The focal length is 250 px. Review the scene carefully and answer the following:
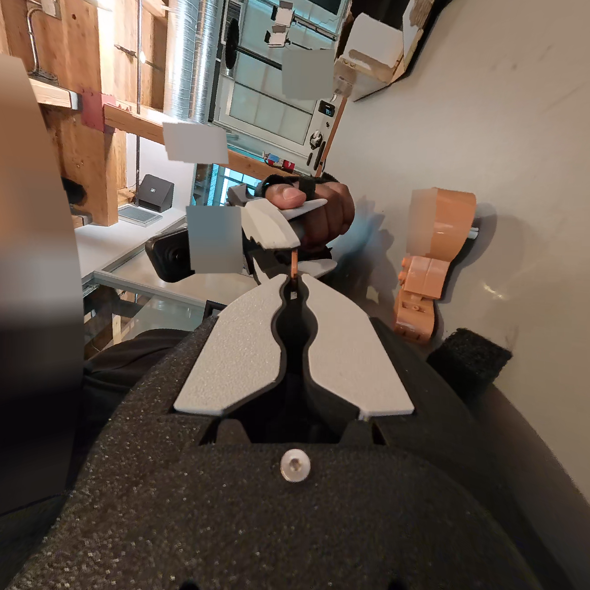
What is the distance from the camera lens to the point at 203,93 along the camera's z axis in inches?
160.55

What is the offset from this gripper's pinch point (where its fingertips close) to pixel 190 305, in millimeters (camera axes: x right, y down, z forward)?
(-1182, 133, 2660)

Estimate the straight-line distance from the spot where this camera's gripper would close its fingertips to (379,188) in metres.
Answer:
0.163

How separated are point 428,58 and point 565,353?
28.0 cm

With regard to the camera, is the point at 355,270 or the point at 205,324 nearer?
the point at 205,324

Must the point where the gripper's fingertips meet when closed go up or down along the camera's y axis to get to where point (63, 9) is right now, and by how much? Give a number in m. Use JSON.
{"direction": "up", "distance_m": 2.481}

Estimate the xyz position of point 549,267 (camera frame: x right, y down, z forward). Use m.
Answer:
(0.084, -0.009, 0.081)

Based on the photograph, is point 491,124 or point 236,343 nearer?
point 236,343

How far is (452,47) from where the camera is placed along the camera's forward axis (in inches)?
7.35

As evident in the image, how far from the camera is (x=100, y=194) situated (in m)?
2.993

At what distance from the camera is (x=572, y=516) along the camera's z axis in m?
0.061

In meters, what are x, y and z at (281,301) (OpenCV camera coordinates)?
(-0.006, 0.003, 0.103)

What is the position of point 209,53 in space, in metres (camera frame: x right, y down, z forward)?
(-1.358, -3.854, 3.942)

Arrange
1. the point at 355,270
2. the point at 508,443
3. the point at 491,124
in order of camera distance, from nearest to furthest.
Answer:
the point at 508,443 → the point at 491,124 → the point at 355,270

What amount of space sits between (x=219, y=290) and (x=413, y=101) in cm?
307.6

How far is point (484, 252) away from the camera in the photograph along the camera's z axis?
107 millimetres

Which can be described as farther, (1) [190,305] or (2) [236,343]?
(1) [190,305]

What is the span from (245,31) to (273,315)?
6566mm

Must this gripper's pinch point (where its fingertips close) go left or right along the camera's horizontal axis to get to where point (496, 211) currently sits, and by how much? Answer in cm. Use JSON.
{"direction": "right", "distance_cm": 8.7}

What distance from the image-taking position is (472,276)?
10.9 cm

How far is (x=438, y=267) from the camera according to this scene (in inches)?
4.47

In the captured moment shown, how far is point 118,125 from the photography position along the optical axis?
261.2 cm

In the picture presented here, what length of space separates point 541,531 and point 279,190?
7.30 inches

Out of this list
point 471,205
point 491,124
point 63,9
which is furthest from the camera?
point 63,9

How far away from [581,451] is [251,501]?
0.082 m

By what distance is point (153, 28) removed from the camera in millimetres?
3556

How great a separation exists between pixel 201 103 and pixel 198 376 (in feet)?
17.659
